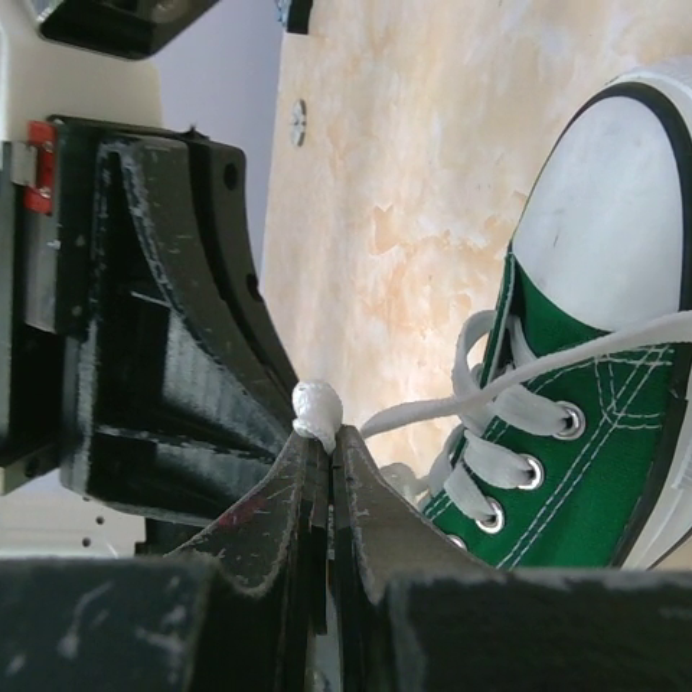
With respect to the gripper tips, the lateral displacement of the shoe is sixty-nine millimetres right.
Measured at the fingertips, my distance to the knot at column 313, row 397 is eleven millimetres.
